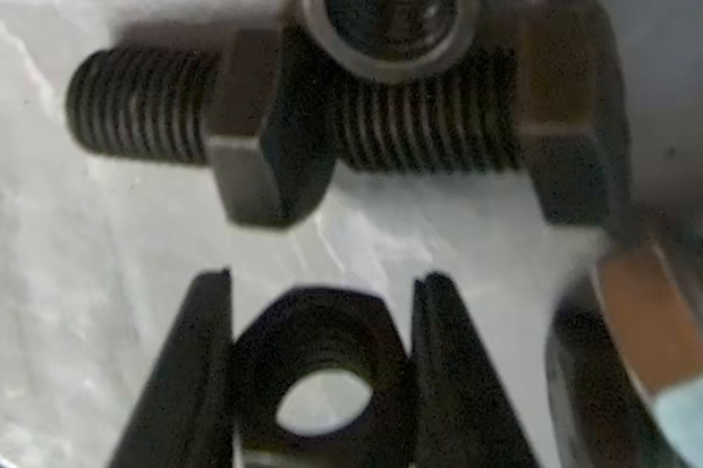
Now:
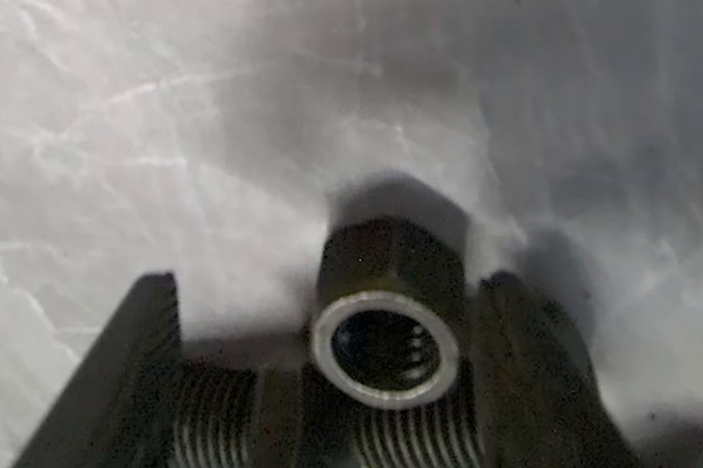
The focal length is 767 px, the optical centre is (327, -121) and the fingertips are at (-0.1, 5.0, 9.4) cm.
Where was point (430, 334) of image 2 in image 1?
out of view
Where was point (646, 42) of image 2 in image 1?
out of view
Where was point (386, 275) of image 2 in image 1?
out of view
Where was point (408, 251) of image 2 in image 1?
out of view
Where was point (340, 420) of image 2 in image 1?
[325, 86]
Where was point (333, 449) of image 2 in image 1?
[316, 110]
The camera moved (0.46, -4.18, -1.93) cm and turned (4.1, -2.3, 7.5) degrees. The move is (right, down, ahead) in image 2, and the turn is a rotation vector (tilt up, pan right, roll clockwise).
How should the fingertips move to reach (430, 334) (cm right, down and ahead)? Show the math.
In image 1: out of view, so can't triangulate
Depth ≈ 10.5 cm
Right of the camera ≈ 1.4 cm
Down from the camera ≈ 5.9 cm
Offset = (right, down, depth) − fingertips = (1.4, 5.9, 10.5) − (-0.1, 5.0, 9.4) = (1.5, 0.9, 1.1) cm
If I closed now, would that point be between the fingertips? maybe
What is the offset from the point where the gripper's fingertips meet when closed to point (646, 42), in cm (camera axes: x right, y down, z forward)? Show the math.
In image 1: out of view, so can't triangulate
Depth ≈ 9.4 cm
Right of the camera = (x − centre x) × depth ÷ focal length = (646 − 327) × 9.4 ÷ 767 = 3.9 cm
Down from the camera = (y − centre y) × depth ÷ focal length = (42 − (-121)) × 9.4 ÷ 767 = 2.0 cm
Offset = (right, down, depth) − fingertips = (3.9, 2.0, 9.4) − (-0.1, 5.0, 9.4) = (4.0, -3.0, 0.0) cm
If I closed now, would that point be between the fingertips? no
